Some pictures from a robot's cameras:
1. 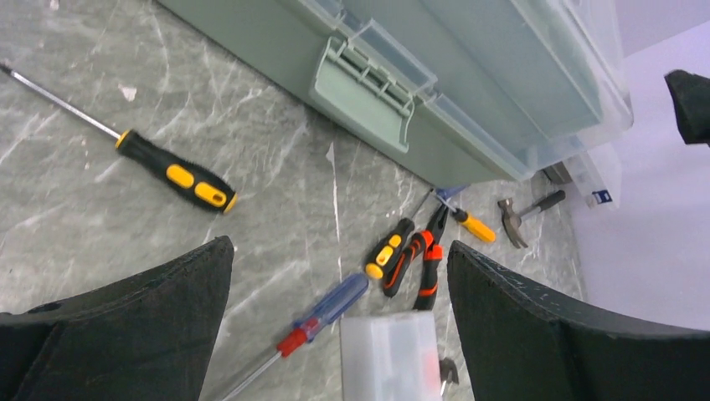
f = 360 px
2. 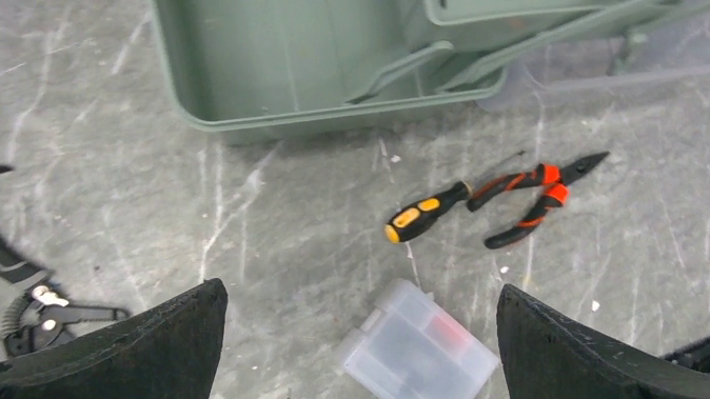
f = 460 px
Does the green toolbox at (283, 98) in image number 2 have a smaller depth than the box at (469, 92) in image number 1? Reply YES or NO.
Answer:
NO
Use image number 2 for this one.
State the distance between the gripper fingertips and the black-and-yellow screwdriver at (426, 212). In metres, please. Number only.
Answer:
0.235
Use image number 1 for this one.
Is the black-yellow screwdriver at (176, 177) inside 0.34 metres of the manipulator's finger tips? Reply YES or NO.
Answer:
YES
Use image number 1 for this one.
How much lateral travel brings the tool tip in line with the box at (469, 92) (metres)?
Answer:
right 0.096
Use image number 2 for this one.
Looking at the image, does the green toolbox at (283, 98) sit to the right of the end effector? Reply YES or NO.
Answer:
NO
